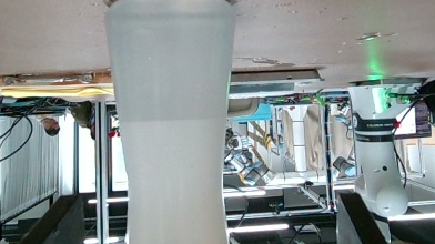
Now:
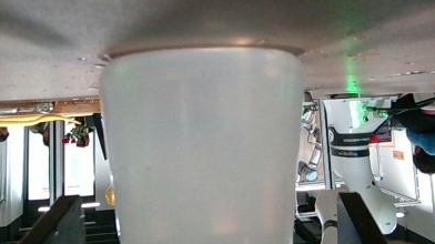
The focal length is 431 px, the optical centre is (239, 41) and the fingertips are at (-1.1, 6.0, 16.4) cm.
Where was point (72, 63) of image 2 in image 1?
[89, 11]
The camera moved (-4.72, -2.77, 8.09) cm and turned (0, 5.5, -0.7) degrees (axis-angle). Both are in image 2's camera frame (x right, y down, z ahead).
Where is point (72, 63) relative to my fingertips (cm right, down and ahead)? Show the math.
Same point in image 1: (89, 11)
Lens distortion: small
Without the rotation = (89, 11) rotated by (0, -5.5, 0.7) degrees = (41, 8)
Shift in y = 8 - 63 = -55 px
Pixels from centre = 8 - 41 = -33 px
Depth = (focal length * move down - pixels from centre * move ahead) / shift = (431 * (-2.77) - (-33) * 8.09) / (-55) = (-1193.87 - (-266.97)) / (-55) = -926.9 / (-55) = 16.9 cm
Right of the camera = (x - centre x) * depth / focal length = (72 - 239) * 16.9 / 431 = -6.5 cm
Down from the camera = (y - centre y) * depth / focal length = (63 - 41) * 16.9 / 431 = 0.9 cm
From the fingertips = (right, down, depth) - fingertips = (-6.5, 0.9, 16.9) - (-1.1, 6.0, 16.4) = (-5.4, -5.1, 0.5) cm
Would the fingertips close on that exact spot? no
